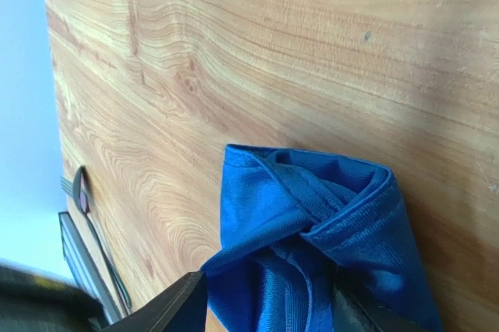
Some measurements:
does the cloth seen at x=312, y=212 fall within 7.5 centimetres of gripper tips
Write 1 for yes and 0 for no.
1
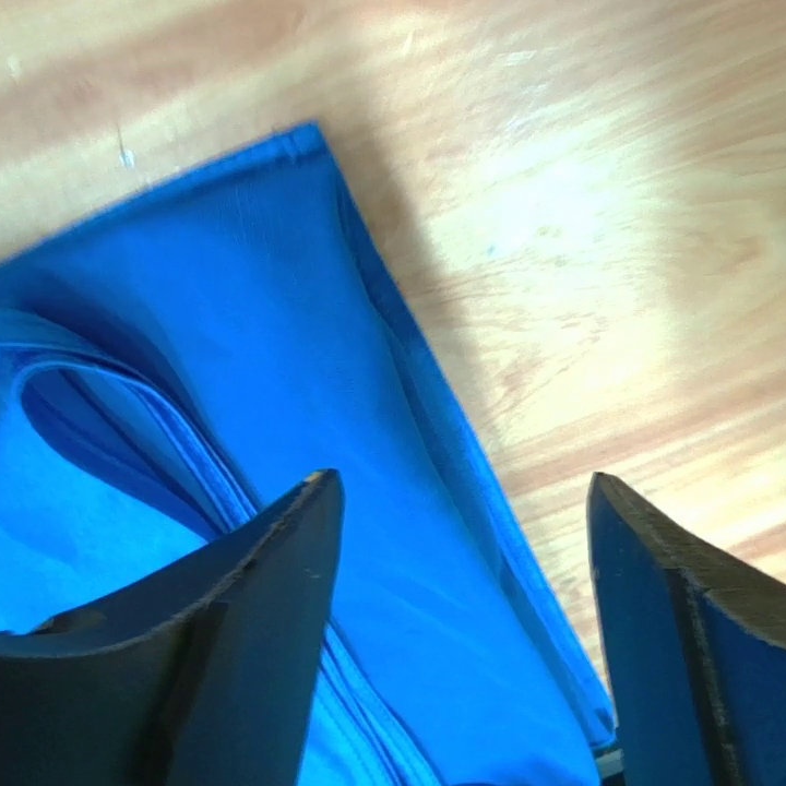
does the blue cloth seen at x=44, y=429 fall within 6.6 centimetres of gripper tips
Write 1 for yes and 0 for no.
0
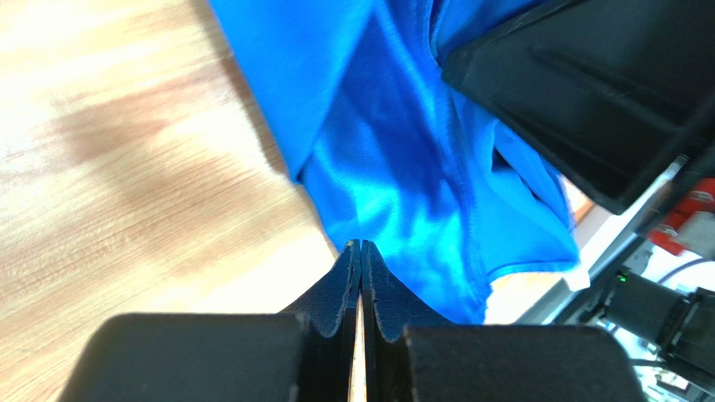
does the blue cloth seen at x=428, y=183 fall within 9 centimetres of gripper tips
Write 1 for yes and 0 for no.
1
